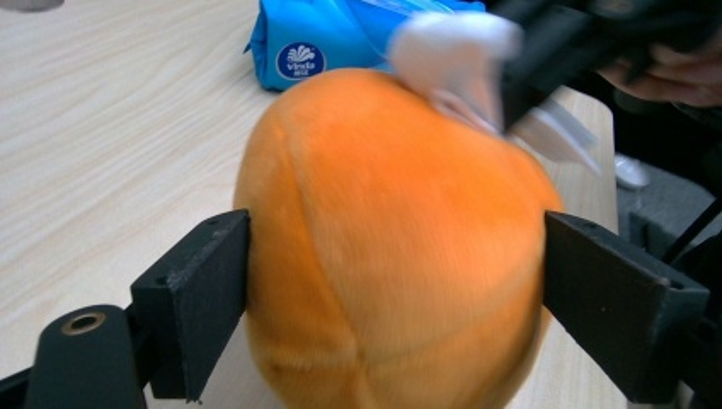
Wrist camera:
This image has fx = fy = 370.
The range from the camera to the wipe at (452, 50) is 9 cm.
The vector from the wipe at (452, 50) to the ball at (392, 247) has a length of 5 cm.
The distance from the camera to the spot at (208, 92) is 28 cm.
